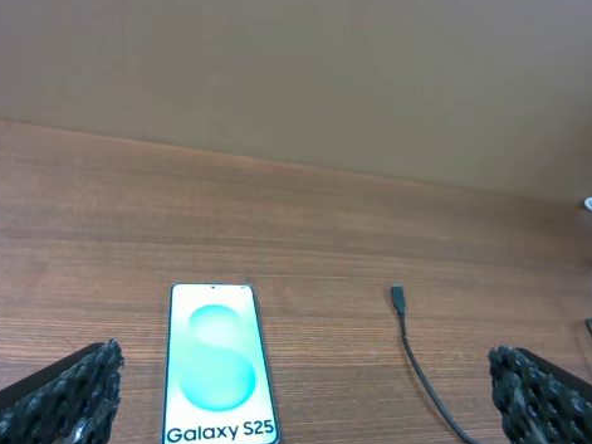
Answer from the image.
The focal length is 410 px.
In camera coordinates, pixel (585, 330) has a depth of 43.6 cm.
Pixel (586, 281) has a depth from the camera of 53.5 cm.
Measured from the camera, pixel (197, 308) is 32.6 cm away.
The range from the camera to pixel (213, 316) is 32.3 cm.
The camera depth at pixel (60, 423) is 7.9 cm.
The depth of pixel (581, 28) is 59.8 cm.
Measured from the camera, pixel (102, 201) is 43.5 cm away.
